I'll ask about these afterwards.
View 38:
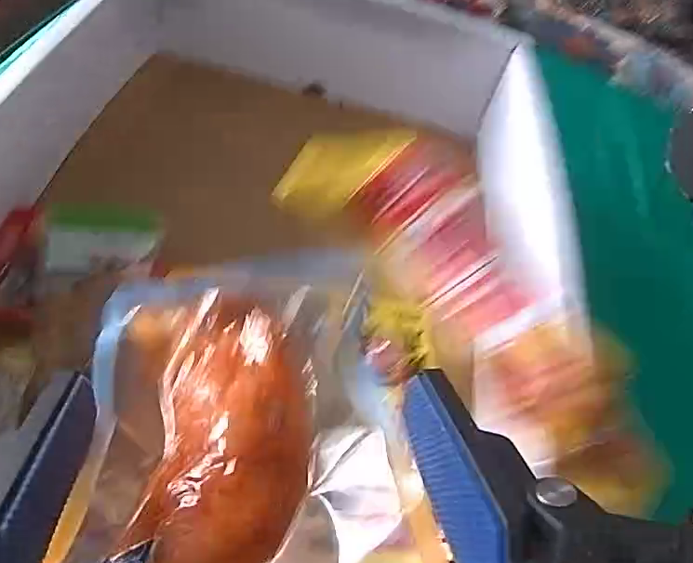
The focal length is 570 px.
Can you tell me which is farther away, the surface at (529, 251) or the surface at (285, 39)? Farther: the surface at (285, 39)
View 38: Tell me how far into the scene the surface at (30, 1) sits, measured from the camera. I'd say 60.3 cm.
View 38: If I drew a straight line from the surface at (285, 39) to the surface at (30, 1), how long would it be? ~44.4 cm
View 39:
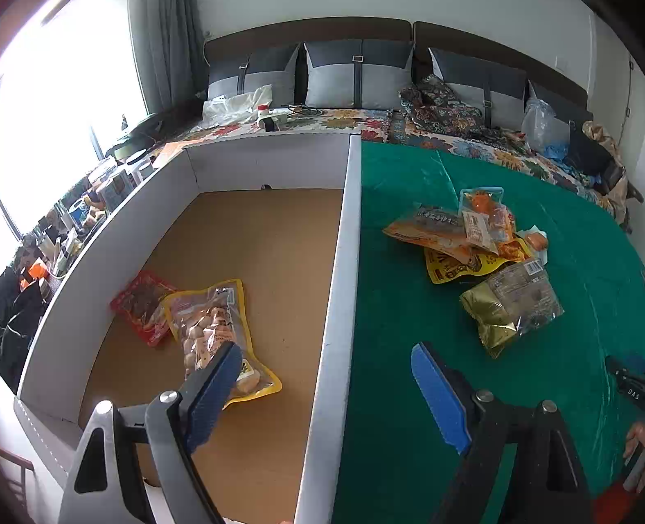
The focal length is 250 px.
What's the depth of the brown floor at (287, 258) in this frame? Its depth is about 30.6 cm.
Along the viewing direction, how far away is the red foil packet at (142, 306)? Somewhere near 23.7 cm.
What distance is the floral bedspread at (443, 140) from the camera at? It's 78.7 cm away.
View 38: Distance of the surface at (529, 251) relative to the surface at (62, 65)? 30.4 cm or so.
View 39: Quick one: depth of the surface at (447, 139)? The camera is 79.8 cm from the surface at (447, 139).
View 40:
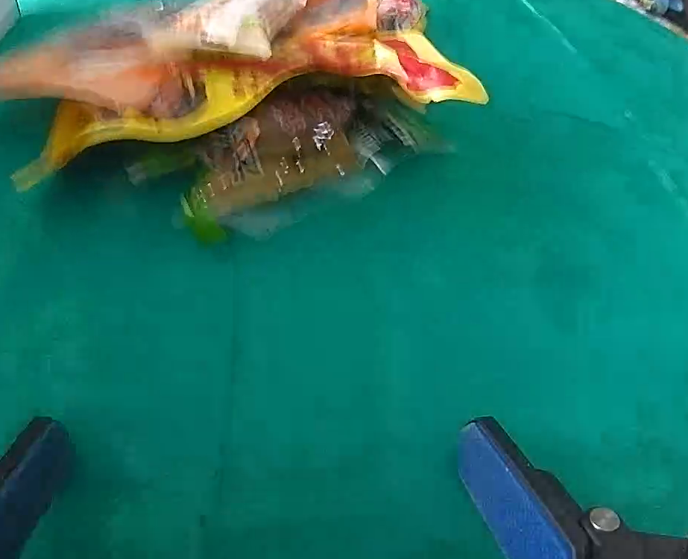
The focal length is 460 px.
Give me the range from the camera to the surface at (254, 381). Approximately 12.4 cm.
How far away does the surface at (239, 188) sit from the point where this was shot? 14.2 cm from the camera.
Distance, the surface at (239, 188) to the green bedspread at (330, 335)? 5.5 cm
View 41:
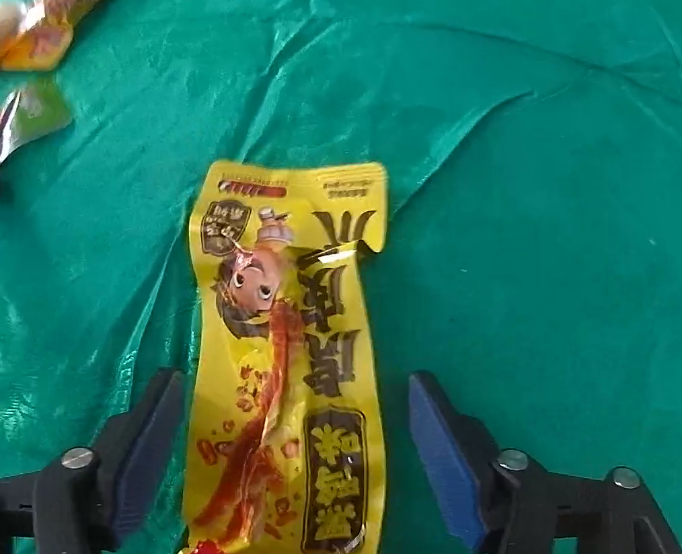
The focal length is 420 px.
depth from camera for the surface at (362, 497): I'd say 9.7 cm.
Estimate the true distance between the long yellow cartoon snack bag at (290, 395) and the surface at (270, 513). Straight line: 3.3 cm.
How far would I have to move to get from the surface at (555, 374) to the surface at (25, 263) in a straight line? 21.4 cm or so.
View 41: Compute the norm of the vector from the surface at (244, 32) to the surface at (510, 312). Roughly 17.8 cm in a straight line.
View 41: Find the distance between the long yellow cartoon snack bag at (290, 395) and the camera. About 10.8 cm from the camera.
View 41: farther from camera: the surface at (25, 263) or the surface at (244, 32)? The surface at (244, 32), by depth.
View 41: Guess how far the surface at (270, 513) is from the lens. I'd estimate 9.2 cm.
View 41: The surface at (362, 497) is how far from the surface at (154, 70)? That's roughly 20.6 cm.
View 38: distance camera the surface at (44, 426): Close to 8.5 cm.
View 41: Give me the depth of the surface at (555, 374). It's 12.3 cm away.
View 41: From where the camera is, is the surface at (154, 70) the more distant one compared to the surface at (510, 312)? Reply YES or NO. YES
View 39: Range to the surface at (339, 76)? About 100.3 cm.
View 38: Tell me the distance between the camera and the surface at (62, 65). Somewhere near 30.9 cm.
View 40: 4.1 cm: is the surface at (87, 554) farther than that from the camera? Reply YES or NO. YES
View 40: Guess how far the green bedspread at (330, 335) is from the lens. I'd say 13.5 cm.
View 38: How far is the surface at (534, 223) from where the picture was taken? The camera is 31.3 cm from the surface at (534, 223).
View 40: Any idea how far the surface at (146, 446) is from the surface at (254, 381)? It's about 3.5 cm.
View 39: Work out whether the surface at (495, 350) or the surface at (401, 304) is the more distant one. The farther one is the surface at (401, 304).
